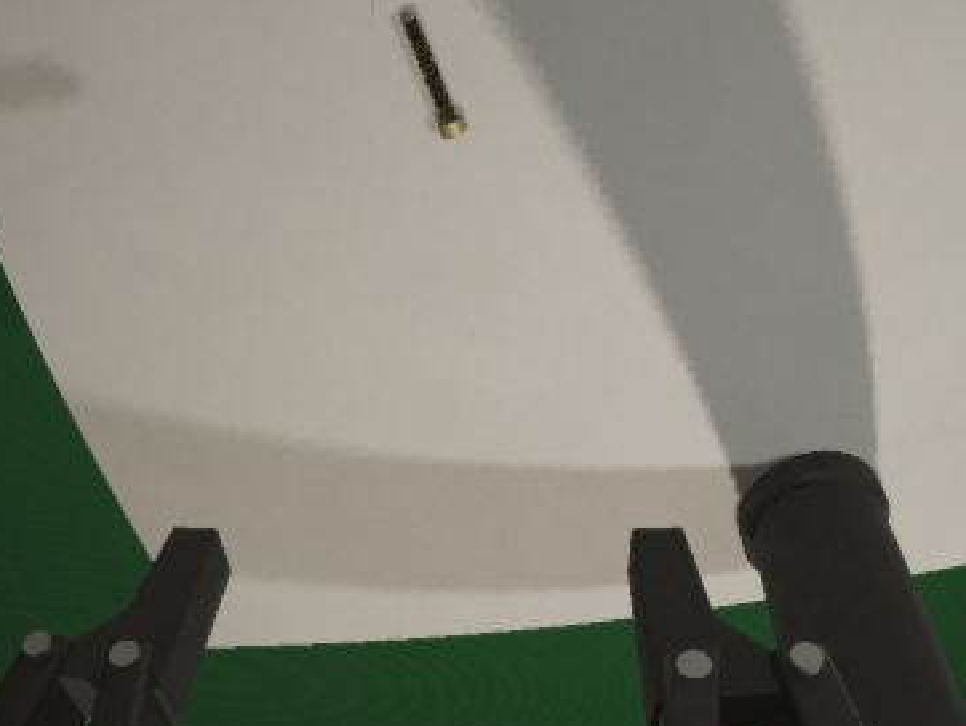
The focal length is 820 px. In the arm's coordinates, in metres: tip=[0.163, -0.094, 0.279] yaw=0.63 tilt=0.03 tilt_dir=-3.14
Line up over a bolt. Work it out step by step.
Bolt: pixel (433, 81)
Spot straight below the gripper: (502, 123)
Offset right in the picture ~ -0.028 m
Offset up in the picture ~ 0.022 m
Picture right, in the arm's axes = (cos(yaw), sin(yaw)) = (cos(0.63), sin(0.63)) = (0.808, 0.589)
Picture up, in the arm's axes = (-sin(yaw), cos(yaw)) = (-0.589, 0.808)
Move = offset right * picture right + offset up * picture up = -0.028 * (0.808, 0.589) + 0.022 * (-0.589, 0.808) = (-0.036, 0.001) m
New position = tip + move = (0.163, -0.094) + (-0.036, 0.001) = (0.127, -0.093) m
Length of the move = sqrt((-0.036)**2 + 0.001**2) = 0.036 m
Lined up before moving (within 0.02 m)? 0.036 >= 0.02, so no
